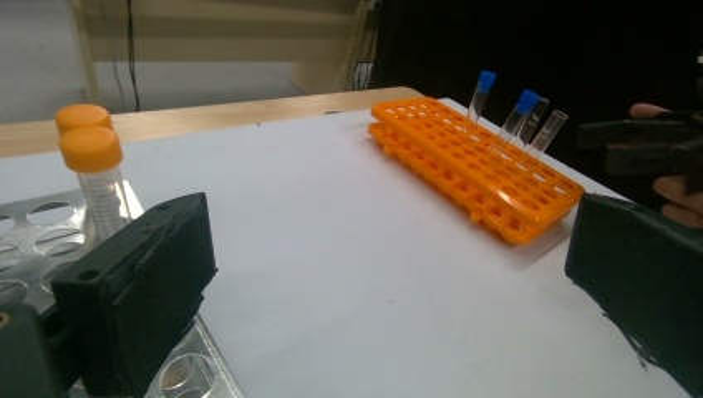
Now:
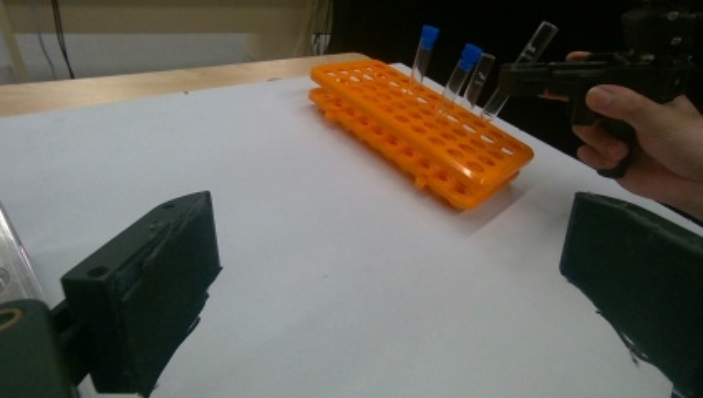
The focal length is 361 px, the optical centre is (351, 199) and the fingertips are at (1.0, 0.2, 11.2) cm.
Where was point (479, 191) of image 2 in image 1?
[533, 227]
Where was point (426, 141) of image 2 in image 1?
[481, 177]
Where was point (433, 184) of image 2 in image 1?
[487, 219]
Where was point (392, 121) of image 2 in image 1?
[447, 157]
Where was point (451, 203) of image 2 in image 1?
[505, 237]
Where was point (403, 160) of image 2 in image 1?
[458, 193]
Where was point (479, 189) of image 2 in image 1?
[533, 226]
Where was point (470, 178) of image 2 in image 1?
[522, 213]
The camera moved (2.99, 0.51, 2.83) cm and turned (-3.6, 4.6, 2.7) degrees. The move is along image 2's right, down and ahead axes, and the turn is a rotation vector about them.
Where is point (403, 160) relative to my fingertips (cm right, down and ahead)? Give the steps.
Match in image 1: (458, 193)
Lens distortion: small
With the camera's turn undone = (458, 193) rotated by (3.6, -4.6, -2.7) degrees = (427, 166)
Parallax in x = 427 − 403 = 24 px
Pixels from centre = 427 − 351 = 76 px
Depth = (focal length × move right − pixels from centre × move ahead) ÷ parallax = (361 × 2.99 − 76 × 2.83) ÷ 24 = (1079.39 − 215.08) ÷ 24 = 864.31 ÷ 24 = 36.0 cm
Right of the camera = (x − centre x) × depth ÷ focal length = (403 − 351) × 36.0 ÷ 361 = 5.2 cm
Down from the camera = (y − centre y) × depth ÷ focal length = (160 − 199) × 36.0 ÷ 361 = -3.9 cm
From the fingertips = (right, down, depth) − fingertips = (5.2, -3.9, 36.0) − (1.0, 0.2, 11.2) = (4.2, -4.1, 24.8) cm
Between the fingers? no
